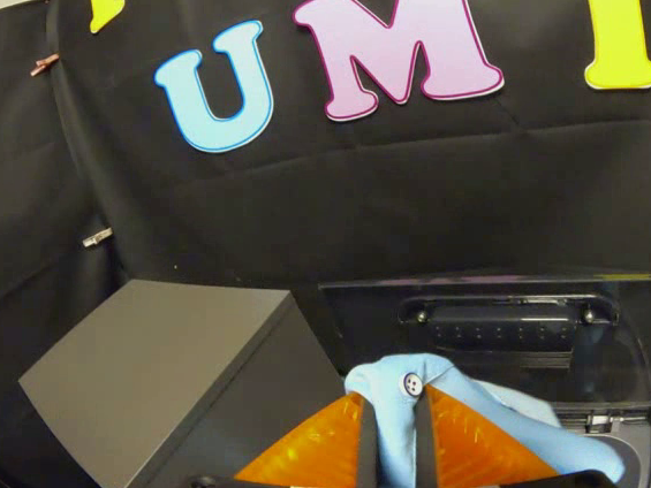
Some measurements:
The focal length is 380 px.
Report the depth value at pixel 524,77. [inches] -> 22.6in.
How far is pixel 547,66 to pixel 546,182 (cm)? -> 27.8cm.
